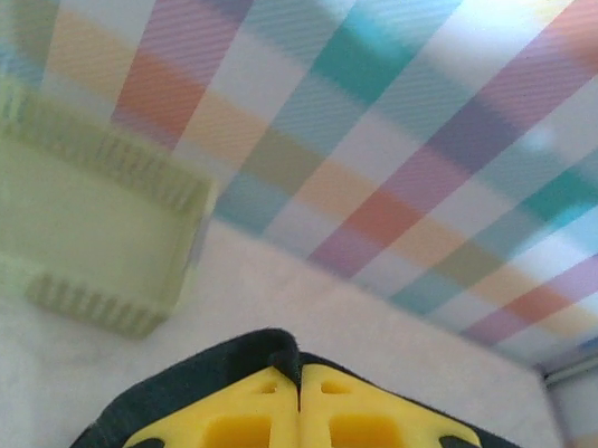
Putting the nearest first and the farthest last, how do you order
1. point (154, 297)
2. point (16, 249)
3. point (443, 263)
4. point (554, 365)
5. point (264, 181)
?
point (16, 249) < point (154, 297) < point (264, 181) < point (443, 263) < point (554, 365)

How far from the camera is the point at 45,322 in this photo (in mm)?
428

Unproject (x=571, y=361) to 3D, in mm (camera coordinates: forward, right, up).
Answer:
(866, 542, -273)

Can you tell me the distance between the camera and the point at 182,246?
1.712 ft

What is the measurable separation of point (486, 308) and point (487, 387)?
0.438 feet

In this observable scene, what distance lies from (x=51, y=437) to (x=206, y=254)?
27.1 cm

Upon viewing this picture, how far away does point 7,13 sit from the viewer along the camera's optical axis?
0.474m

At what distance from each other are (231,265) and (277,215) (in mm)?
108

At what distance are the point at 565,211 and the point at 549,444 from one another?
432 mm

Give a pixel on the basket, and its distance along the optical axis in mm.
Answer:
[57,234], 480 mm

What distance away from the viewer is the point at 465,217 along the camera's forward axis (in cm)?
63.4

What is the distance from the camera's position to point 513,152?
0.551m

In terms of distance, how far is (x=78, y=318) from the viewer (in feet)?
1.443

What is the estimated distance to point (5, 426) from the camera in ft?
1.195

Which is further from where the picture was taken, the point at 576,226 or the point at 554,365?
the point at 554,365

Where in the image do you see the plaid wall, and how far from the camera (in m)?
(415, 122), 0.532 m

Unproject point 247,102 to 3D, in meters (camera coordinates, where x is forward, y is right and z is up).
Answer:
(0.530, -0.062, 0.147)

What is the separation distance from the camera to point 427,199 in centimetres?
61.5

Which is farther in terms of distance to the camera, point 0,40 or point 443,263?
point 443,263
